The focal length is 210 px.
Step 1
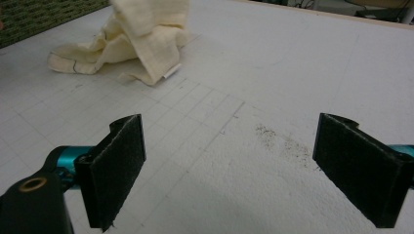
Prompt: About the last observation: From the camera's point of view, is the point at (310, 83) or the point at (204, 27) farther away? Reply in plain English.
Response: Comparing the point at (204, 27) with the point at (310, 83), the object at greater depth is the point at (204, 27).

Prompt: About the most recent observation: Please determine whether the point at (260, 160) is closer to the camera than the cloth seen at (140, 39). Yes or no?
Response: yes

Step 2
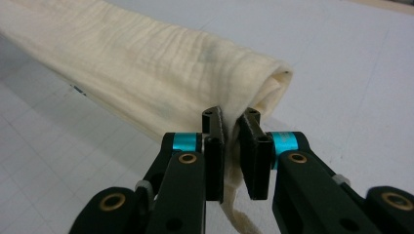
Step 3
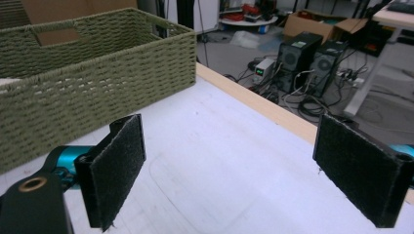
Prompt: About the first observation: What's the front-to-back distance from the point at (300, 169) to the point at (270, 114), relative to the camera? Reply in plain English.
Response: Along the optical axis, the point at (270, 114) is offset behind the point at (300, 169) by 0.04 meters.

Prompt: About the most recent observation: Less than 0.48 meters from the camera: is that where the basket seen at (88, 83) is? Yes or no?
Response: yes

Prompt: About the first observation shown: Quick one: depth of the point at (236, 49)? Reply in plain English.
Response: From the lens, the point at (236, 49) is about 0.29 meters away.

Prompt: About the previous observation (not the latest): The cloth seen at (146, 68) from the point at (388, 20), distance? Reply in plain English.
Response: Taking depth into account, the cloth seen at (146, 68) and the point at (388, 20) are 0.32 meters apart.

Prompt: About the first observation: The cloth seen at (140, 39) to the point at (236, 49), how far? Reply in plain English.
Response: The 3D distance between the cloth seen at (140, 39) and the point at (236, 49) comes to 0.13 meters.

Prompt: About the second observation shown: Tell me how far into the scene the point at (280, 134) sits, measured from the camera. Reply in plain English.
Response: From the lens, the point at (280, 134) is about 0.08 meters away.

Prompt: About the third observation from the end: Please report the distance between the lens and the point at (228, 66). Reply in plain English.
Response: Along the camera's viewing axis, the point at (228, 66) is 0.26 meters out.

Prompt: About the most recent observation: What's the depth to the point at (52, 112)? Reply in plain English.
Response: From the lens, the point at (52, 112) is about 0.30 meters away.

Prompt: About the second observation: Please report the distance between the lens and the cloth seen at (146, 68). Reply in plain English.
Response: The depth of the cloth seen at (146, 68) is 0.14 meters.

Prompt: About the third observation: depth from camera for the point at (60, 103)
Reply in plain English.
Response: Along the camera's viewing axis, the point at (60, 103) is 0.30 meters out.

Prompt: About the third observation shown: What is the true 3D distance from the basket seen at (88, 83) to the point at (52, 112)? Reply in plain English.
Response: Straight-line distance, the basket seen at (88, 83) to the point at (52, 112): 0.06 meters.

